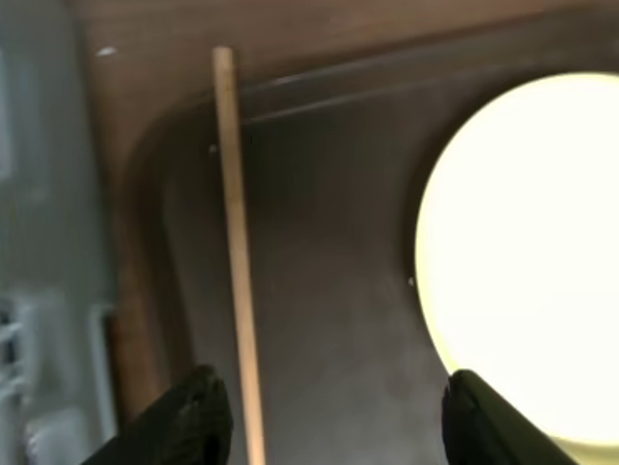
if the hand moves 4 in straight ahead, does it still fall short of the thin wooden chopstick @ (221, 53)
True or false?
True

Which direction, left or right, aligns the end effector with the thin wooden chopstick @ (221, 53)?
left

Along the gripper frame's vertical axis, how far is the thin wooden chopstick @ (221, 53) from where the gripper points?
Up 0.8 in

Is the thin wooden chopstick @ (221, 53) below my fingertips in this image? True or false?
False

